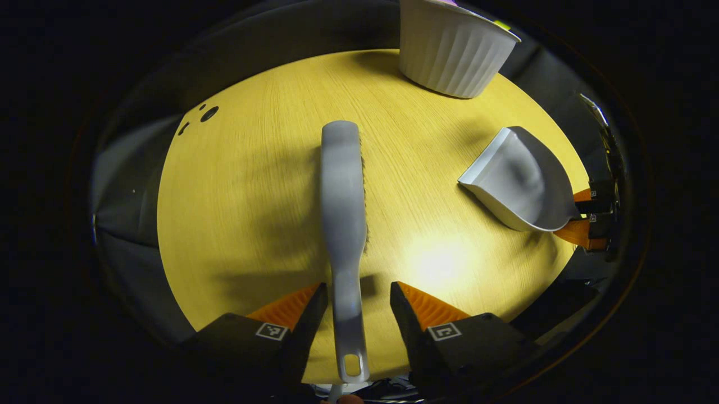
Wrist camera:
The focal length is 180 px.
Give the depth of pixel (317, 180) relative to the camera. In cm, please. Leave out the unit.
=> 16.4
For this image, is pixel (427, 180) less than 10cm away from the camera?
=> no
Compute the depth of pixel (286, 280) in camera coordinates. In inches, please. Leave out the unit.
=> 5.7
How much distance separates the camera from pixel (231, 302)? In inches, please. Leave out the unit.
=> 5.4
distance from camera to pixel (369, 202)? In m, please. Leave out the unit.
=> 0.161
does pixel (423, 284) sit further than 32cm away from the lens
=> no
